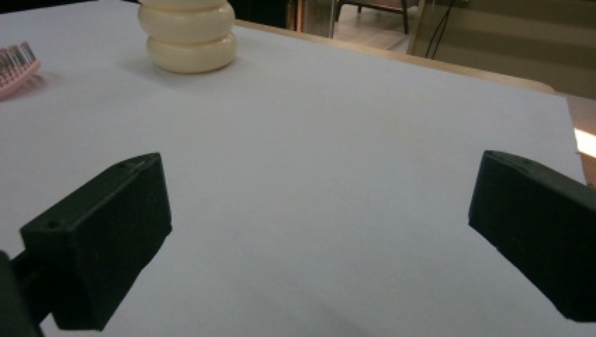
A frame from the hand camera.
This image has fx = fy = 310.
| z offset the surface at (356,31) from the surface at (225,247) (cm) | 291.5 |
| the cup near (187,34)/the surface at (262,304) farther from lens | cup near (187,34) |
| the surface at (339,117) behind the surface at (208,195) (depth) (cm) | 8.3 |
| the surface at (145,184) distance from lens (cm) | 7.8 |
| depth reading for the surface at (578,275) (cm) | 6.3 |
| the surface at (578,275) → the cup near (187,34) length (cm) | 34.3 |
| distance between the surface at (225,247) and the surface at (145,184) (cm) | 9.3 |
